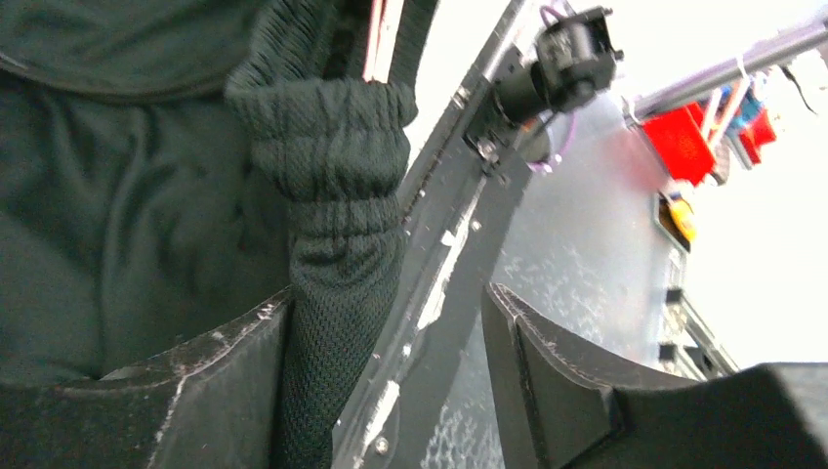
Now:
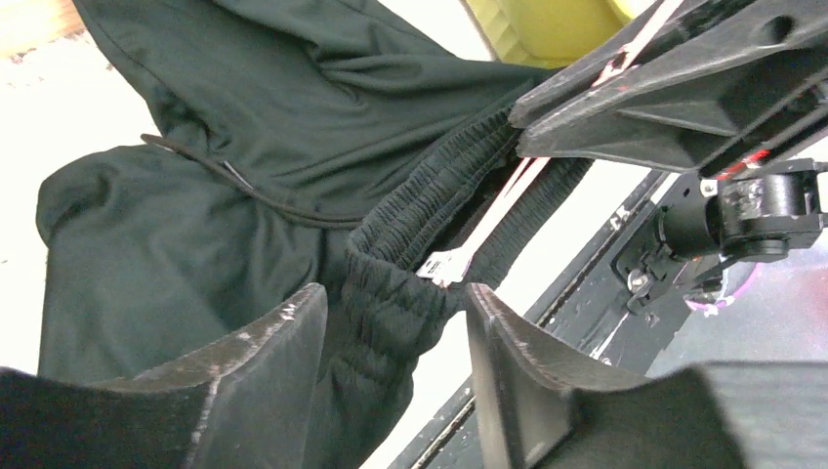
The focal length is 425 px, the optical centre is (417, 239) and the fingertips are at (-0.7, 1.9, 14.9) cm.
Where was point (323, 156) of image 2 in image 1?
[116, 26]
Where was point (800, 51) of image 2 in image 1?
out of view
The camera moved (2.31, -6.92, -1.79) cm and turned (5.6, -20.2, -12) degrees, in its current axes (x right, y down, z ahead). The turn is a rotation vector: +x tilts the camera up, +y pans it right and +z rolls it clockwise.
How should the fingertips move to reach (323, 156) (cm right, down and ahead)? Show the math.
Same point in image 1: (116, 26)
Lens distortion: small
With the camera's turn undone = (116, 26) rotated by (-5.6, 20.2, 12) degrees = (344, 68)
Disparity in y = 68 - 156 = -88 px
Pixels from centre = 68 - 239 = -171 px
Depth = (focal length * move down - pixels from centre * move ahead) / disparity = (425 * (-6.92) - (-171) * (-1.79)) / (-88) = (-2941 - 306.09) / (-88) = -3247.09 / (-88) = 36.9 cm
Right of the camera = (x - centre x) * depth / focal length = (323 - 417) * 36.9 / 425 = -8.2 cm
Down from the camera = (y - centre y) * depth / focal length = (156 - 239) * 36.9 / 425 = -7.2 cm
From the fingertips = (right, down, depth) - fingertips = (-8.2, -7.2, 36.9) - (-0.7, 1.9, 14.9) = (-7.5, -9.1, 22.0) cm
Between the fingers? no
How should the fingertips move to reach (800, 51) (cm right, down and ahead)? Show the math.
Same point in image 1: out of view, so can't triangulate
Depth ≈ 13.2 cm
Right of the camera = (x - centre x) * depth / focal length = (800 - 417) * 13.2 / 425 = 11.9 cm
Down from the camera = (y - centre y) * depth / focal length = (51 - 239) * 13.2 / 425 = -5.8 cm
From the fingertips = (right, down, depth) - fingertips = (11.9, -5.8, 13.2) - (-0.7, 1.9, 14.9) = (12.6, -7.7, -1.7) cm
Between the fingers? no
